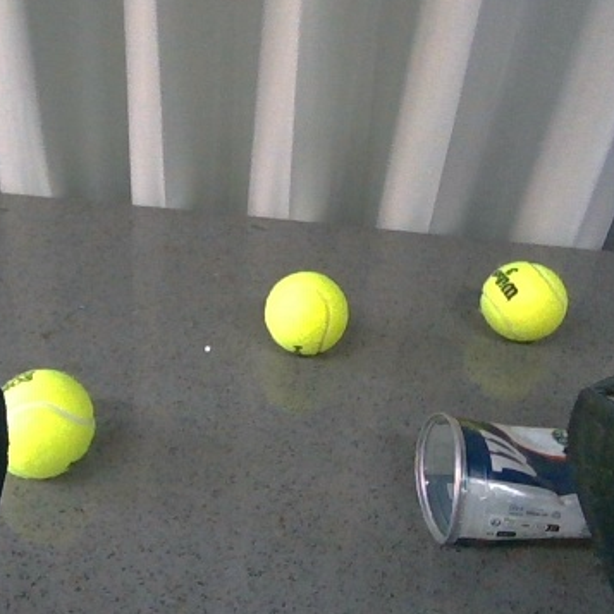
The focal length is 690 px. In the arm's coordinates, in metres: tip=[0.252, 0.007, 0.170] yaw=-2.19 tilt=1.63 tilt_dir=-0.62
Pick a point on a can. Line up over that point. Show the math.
Can: pixel (492, 482)
Spot straight below the gripper: below the image
Offset right in the image ≈ 0.142 m
Offset up in the image ≈ 0.195 m
Image right, in the arm's axes = (cos(yaw), sin(yaw)) = (cos(-2.19), sin(-2.19)) = (-0.580, -0.814)
Image up, in the arm's axes = (-sin(yaw), cos(yaw)) = (0.814, -0.580)
Move = offset right · image right + offset up · image up = 0.142 · (-0.580, -0.814) + 0.195 · (0.814, -0.580) = (0.076, -0.229) m
New position = tip + move = (0.252, 0.007) + (0.076, -0.229) = (0.328, -0.222) m
Length of the move = √(0.076² + (-0.229)²) = 0.241 m
Lined up to begin with (within 0.02 m)? 0.241 ≥ 0.02, so no
